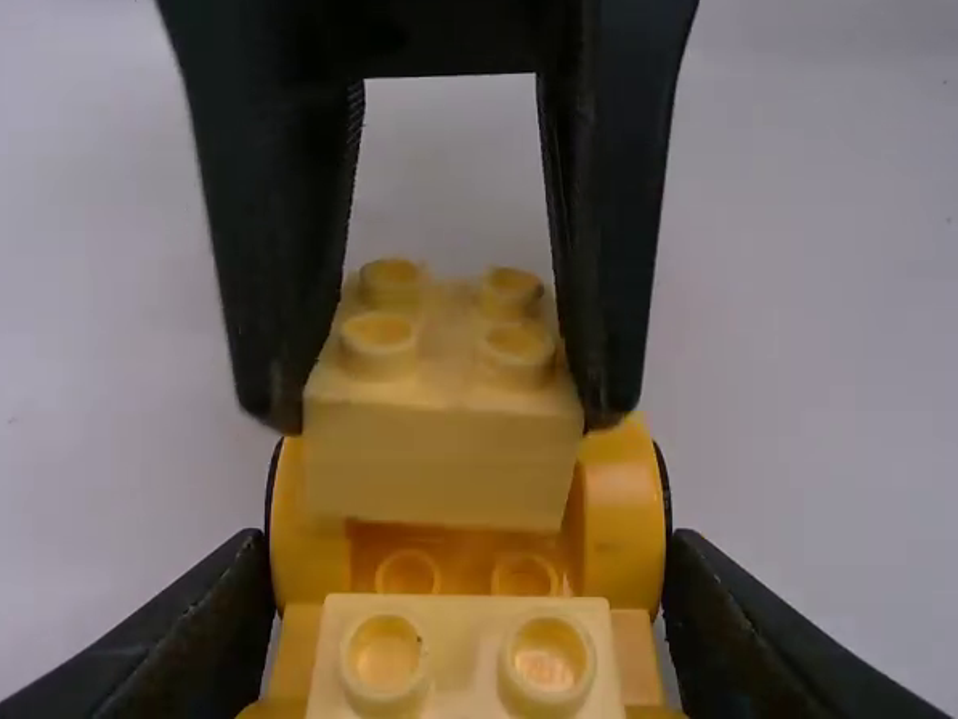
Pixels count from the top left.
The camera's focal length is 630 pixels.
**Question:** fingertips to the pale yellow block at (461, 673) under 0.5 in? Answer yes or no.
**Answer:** No

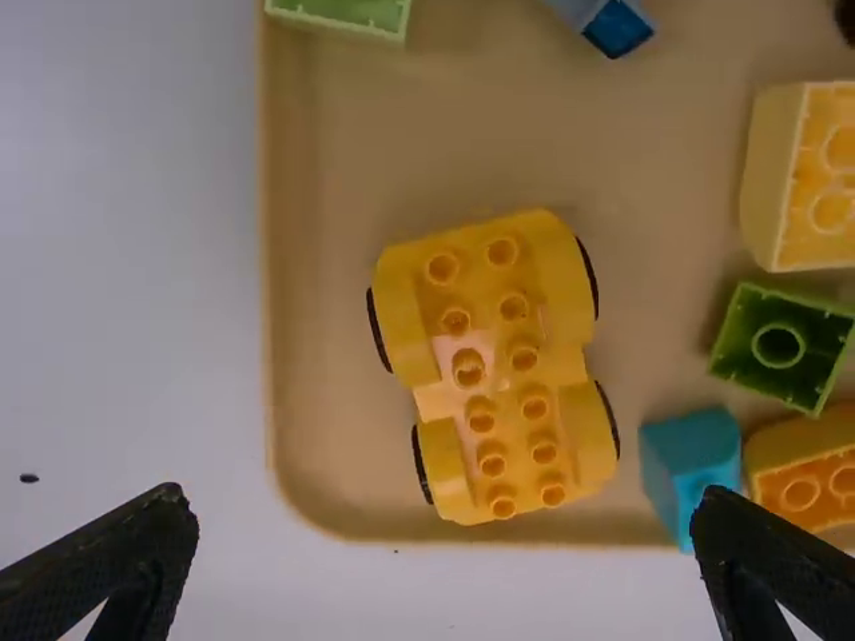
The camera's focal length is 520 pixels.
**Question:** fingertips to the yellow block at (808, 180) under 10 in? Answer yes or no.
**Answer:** Yes

